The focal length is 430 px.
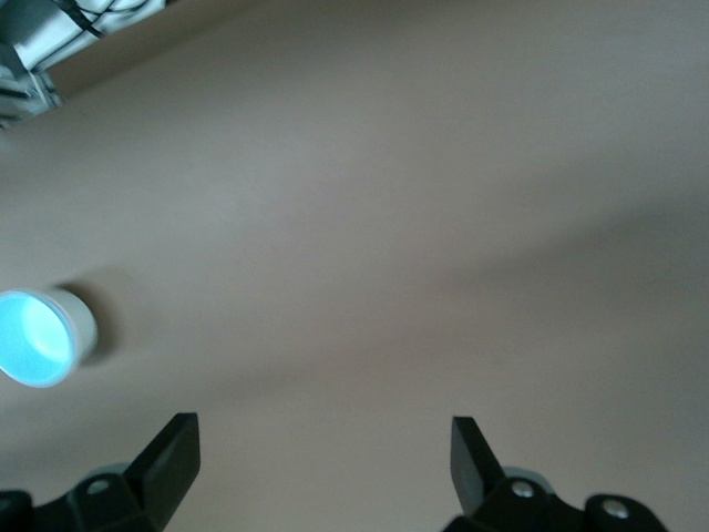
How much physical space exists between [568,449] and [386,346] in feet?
0.828

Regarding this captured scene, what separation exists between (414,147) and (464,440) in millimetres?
378

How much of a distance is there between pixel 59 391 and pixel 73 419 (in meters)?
0.045

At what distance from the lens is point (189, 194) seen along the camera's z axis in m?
0.508

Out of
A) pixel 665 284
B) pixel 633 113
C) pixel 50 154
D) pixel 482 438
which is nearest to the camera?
pixel 482 438

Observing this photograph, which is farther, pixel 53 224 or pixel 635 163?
pixel 53 224

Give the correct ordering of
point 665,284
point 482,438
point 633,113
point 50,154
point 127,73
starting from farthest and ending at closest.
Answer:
point 50,154 → point 127,73 → point 665,284 → point 633,113 → point 482,438

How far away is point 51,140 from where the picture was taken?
518 millimetres

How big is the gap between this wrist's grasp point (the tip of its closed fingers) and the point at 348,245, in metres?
0.340

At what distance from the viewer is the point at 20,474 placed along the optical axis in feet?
2.115

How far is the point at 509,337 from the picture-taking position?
0.491 metres

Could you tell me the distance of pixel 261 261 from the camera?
1.685 ft

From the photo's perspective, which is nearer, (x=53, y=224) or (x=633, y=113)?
(x=633, y=113)

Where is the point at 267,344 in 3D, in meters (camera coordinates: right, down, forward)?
(-0.113, 0.096, 0.538)

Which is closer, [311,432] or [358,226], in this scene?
[358,226]

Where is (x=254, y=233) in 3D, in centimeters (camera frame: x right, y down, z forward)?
(-12.2, -4.1, 50.7)

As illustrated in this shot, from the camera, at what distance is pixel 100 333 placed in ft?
1.871

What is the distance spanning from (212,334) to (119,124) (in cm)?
27.5

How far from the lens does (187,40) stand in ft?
1.539

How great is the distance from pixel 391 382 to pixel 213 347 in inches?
9.13

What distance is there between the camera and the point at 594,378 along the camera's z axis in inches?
19.18

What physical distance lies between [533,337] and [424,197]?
20.2cm

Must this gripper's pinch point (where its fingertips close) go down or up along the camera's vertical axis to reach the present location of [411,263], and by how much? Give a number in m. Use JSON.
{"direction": "up", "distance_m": 0.065}

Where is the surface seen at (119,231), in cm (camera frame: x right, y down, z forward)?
(-29.8, -4.6, 53.3)

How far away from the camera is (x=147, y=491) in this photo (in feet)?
0.373

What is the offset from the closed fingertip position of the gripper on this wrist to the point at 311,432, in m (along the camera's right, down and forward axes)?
(-0.048, 0.155, 0.393)

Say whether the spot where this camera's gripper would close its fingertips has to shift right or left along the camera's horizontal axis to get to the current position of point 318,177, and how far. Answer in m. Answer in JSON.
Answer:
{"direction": "left", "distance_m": 0.033}
